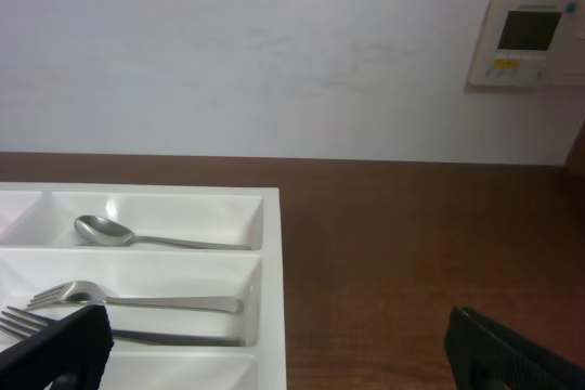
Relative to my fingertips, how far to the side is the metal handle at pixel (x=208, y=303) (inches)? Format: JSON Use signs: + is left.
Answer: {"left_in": 2.4}
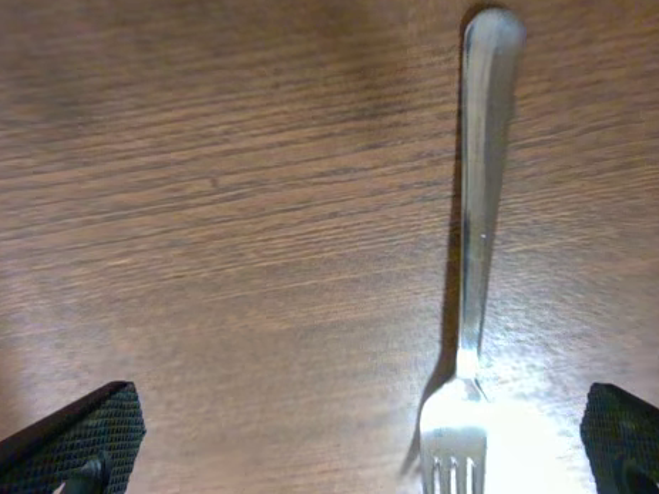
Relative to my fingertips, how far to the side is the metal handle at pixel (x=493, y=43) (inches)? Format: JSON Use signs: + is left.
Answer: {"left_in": -1.6}
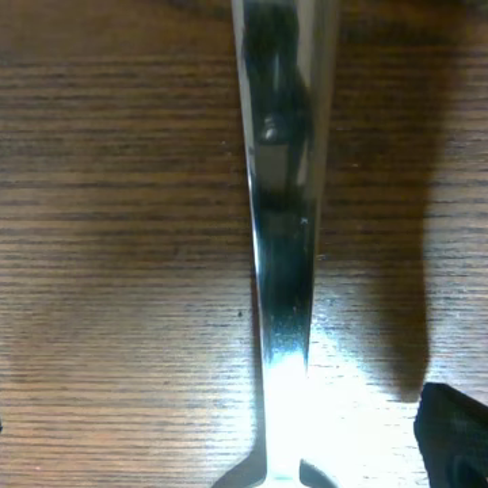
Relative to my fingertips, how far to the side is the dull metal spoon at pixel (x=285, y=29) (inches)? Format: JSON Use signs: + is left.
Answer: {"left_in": -0.5}
